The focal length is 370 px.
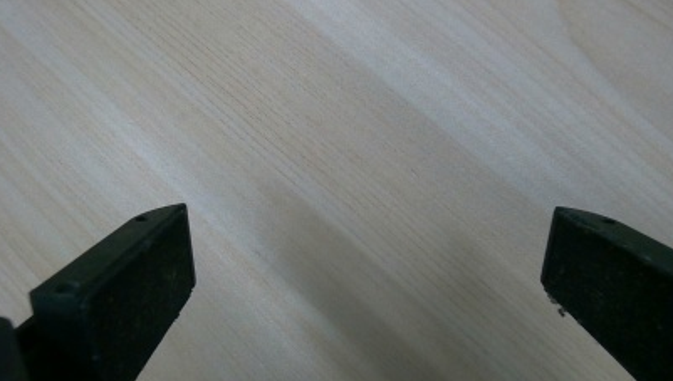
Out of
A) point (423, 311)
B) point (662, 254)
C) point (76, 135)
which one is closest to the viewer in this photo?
point (662, 254)

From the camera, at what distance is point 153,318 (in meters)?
0.073

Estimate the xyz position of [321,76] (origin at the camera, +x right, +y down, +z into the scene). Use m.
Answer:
(-0.006, -0.042, 0.135)

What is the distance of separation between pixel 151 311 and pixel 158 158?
3.27 inches

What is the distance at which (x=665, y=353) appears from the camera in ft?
0.202

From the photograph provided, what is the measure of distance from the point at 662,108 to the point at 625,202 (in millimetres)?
34

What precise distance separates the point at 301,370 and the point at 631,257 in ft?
0.334

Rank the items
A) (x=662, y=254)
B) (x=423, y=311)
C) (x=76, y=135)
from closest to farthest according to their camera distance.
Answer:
(x=662, y=254) < (x=423, y=311) < (x=76, y=135)

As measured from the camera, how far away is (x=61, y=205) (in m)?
0.142

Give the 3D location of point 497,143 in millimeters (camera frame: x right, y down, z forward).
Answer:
(55, -16, 125)

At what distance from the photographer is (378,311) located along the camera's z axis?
0.124 meters

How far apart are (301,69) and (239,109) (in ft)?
0.091

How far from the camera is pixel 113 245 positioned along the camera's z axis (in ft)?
0.220

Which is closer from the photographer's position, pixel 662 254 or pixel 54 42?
pixel 662 254

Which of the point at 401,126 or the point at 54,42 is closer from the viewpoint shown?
the point at 401,126

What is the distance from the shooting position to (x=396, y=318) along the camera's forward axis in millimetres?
123

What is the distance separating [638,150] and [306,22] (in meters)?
0.123

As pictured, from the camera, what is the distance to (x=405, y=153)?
129 millimetres

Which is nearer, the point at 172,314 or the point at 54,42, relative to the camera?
the point at 172,314

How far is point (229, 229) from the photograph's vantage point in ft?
0.437

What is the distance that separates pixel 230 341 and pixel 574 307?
10.7 centimetres

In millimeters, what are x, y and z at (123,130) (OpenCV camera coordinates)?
(-83, -24, 142)

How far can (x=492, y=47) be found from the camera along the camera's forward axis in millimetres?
129
